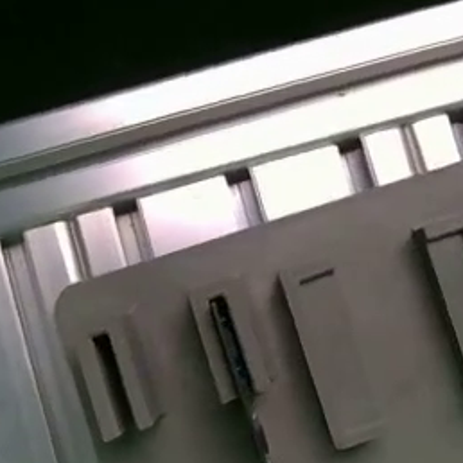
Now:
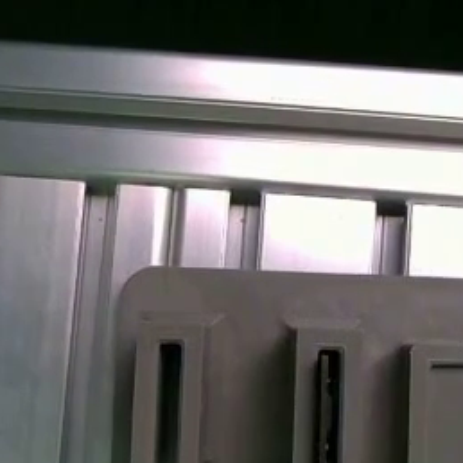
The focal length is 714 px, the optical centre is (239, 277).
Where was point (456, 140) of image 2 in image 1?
[267, 106]
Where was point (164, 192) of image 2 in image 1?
[61, 225]
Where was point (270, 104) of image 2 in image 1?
[116, 130]
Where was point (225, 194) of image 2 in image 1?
[108, 210]
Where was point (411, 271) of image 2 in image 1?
[269, 217]
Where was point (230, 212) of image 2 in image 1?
[118, 222]
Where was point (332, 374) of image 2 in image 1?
[224, 313]
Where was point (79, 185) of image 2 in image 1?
out of view
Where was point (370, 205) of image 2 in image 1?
[220, 179]
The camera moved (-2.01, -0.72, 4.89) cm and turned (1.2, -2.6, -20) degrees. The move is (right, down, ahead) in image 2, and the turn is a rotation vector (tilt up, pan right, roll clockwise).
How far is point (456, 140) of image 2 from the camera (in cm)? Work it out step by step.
Same point in image 1: (267, 106)
Lens distortion: small
With the camera's turn undone = (267, 106) rotated by (-1.2, 2.6, 20) degrees = (353, 146)
Shift in x = 353 - 456 = -103 px
Pixels from centre = 353 - 239 = 114 px
Depth = (focal length * move right - pixels from centre * move ahead) / shift = (714 * (-2.01) - 114 * 4.89) / (-103) = (-1435.14 - 557.46) / (-103) = -1992.6 / (-103) = 19.3 cm
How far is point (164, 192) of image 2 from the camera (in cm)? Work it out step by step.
Same point in image 1: (61, 225)
Lens distortion: small
With the camera's turn undone = (61, 225) rotated by (-1.2, 2.6, 20) degrees = (120, 189)
Shift in x = 120 - 164 = -44 px
Pixels from centre = 120 - 239 = -119 px
Depth = (focal length * move right - pixels from centre * move ahead) / shift = (714 * (-2.01) - (-119) * 4.89) / (-44) = (-1435.14 - (-581.91)) / (-44) = -853.23 / (-44) = 19.4 cm
